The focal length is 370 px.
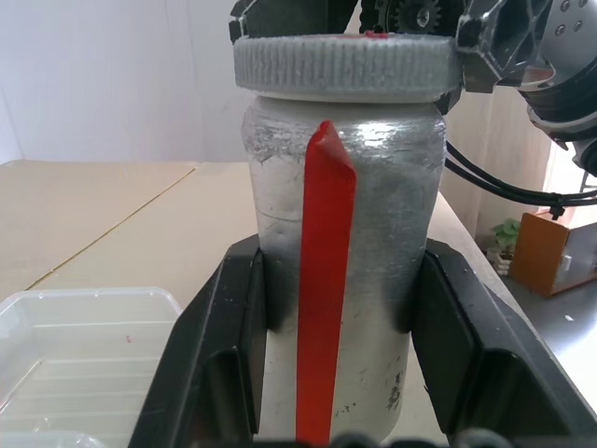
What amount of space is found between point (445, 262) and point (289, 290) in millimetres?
34

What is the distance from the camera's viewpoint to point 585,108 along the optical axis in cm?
22.7

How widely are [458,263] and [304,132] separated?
0.141ft

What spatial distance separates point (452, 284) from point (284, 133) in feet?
0.142

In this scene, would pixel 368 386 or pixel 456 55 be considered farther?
pixel 368 386

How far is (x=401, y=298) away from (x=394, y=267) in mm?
10

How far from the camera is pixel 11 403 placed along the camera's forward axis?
0.223m

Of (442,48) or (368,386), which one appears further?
(368,386)

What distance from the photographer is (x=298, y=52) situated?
60mm

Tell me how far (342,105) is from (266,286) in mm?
43

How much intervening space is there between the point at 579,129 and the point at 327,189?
0.257 metres

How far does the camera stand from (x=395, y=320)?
0.269 feet

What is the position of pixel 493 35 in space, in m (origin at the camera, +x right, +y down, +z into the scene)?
(0.035, -0.035, 0.066)

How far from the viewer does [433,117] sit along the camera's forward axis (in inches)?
2.66

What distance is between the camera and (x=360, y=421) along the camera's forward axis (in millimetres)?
92

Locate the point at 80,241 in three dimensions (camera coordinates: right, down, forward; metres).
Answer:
(-0.259, 0.018, 0.429)

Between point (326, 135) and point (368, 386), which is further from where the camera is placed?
point (368, 386)

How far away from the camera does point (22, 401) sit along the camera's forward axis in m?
0.223

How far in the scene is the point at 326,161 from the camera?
0.063 meters

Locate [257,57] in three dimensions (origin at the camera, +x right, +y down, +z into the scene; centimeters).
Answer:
(-0.7, -3.0, 6.5)

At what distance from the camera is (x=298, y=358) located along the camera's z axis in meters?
0.079
